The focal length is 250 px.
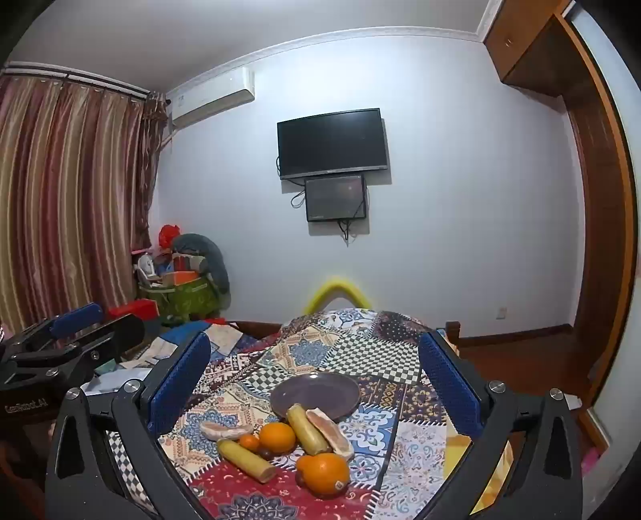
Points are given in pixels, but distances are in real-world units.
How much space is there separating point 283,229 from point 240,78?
128.7 cm

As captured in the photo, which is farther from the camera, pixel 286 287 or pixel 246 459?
pixel 286 287

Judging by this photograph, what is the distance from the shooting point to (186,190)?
6.270 ft

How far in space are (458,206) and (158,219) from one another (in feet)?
8.279

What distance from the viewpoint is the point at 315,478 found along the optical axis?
0.235 metres

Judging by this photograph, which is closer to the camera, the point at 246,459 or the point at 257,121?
the point at 246,459

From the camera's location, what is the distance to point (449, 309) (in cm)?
153.6

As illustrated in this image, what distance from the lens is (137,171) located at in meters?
1.698

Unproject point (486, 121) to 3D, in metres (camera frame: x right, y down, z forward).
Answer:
(1.219, -1.010, 1.205)

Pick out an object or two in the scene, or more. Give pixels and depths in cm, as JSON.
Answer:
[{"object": "dark purple plate", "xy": [321, 390], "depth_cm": 51.3}]

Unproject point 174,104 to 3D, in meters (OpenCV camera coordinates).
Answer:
(-1.280, -1.487, 1.671)

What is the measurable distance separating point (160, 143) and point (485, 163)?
9.042ft

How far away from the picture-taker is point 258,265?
1839mm

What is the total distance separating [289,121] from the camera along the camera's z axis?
1.512m

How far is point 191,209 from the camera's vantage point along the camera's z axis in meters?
1.924

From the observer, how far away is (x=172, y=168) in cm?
192.6

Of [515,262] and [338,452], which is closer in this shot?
[338,452]

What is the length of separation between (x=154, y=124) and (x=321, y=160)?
5.591 ft
